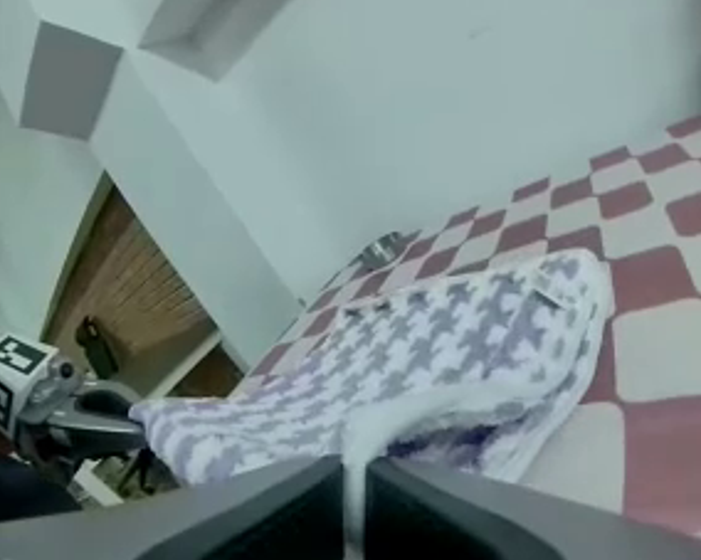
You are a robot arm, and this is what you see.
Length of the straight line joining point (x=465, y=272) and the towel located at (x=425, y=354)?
20.2 centimetres
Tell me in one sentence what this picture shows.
Gripper jaws in the foreground and another gripper at the left hold a purple-and-white patterned towel over a red-and-white checkered surface.
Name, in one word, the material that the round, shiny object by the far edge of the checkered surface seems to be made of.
Metal
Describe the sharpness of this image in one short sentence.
The image is somewhat soft and blurry, with little fine detail.
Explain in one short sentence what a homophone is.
A homophone is a word that sounds the same as another word but has a different meaning.
